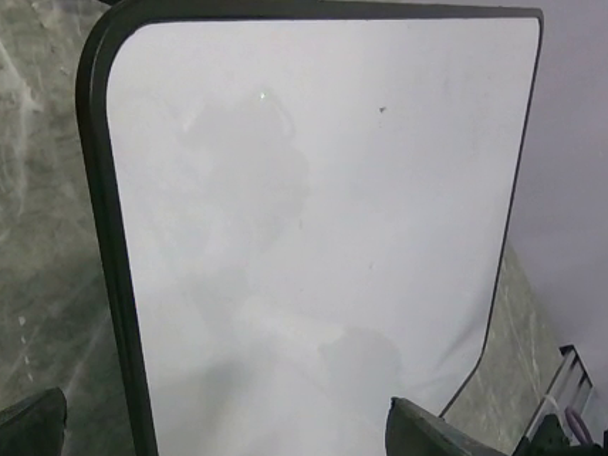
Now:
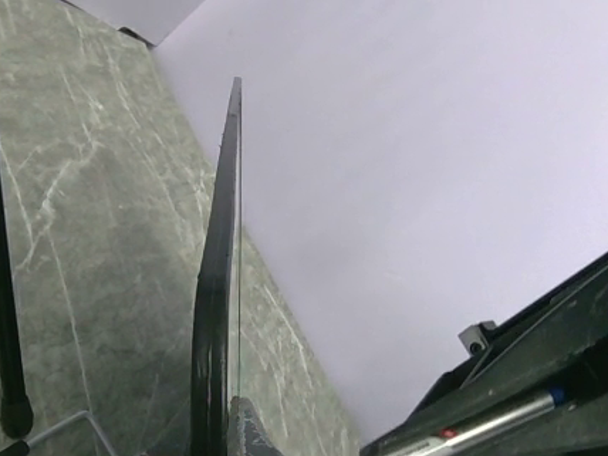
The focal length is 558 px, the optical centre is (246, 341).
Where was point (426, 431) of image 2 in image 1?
moved
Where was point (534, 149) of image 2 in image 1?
out of view
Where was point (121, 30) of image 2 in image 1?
out of view
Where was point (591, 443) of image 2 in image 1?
out of view
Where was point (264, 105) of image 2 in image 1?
out of view
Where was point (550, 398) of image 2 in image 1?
out of view
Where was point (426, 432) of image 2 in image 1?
moved
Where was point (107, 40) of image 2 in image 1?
out of view
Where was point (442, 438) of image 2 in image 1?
out of view
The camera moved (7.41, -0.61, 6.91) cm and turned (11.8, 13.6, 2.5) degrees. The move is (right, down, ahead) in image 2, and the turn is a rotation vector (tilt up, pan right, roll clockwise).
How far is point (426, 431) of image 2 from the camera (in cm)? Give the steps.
In image 1: it moved, so can't triangulate
Estimated depth: about 18.2 cm
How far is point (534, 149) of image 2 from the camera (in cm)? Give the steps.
In image 1: out of view, so can't triangulate
Estimated depth: about 66.2 cm
